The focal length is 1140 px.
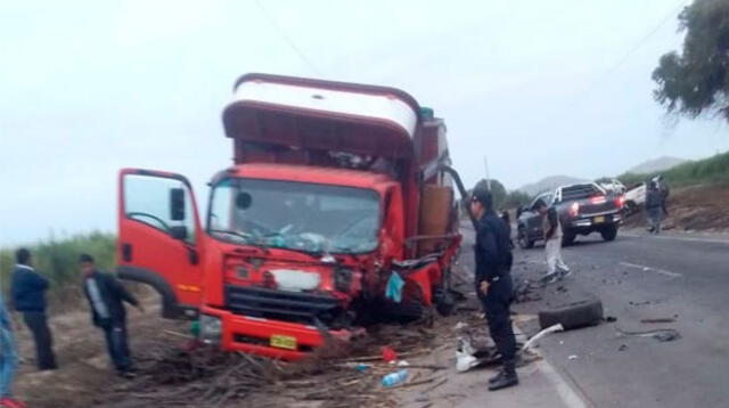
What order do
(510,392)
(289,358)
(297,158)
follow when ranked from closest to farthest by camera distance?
(510,392)
(289,358)
(297,158)

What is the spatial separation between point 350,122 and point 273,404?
15.4 feet

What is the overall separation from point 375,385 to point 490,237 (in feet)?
6.62

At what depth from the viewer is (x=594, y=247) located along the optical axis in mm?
32250

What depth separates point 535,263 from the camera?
1133 inches

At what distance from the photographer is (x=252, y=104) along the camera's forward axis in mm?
14609

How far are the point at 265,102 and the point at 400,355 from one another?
12.3 ft

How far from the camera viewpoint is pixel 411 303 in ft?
47.8

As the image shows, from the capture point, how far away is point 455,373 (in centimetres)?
1206

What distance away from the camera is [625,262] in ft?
80.5

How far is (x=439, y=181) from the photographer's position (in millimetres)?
18375

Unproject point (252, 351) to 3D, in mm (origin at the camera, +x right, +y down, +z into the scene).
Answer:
(-1259, 1655, 12836)

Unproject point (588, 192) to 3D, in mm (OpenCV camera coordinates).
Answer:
(6866, -367, 35094)

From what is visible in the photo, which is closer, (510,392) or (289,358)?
(510,392)

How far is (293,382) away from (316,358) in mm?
493

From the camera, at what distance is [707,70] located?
48.9m

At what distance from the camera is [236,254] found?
13219 millimetres

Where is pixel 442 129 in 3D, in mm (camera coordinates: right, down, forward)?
(1301, -1244, 19078)

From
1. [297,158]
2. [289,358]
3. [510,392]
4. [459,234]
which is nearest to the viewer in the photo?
[510,392]

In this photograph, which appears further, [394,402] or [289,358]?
[289,358]

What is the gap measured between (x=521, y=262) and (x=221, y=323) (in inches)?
700

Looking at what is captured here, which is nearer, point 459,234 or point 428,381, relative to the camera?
point 428,381

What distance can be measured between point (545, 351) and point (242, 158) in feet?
16.8
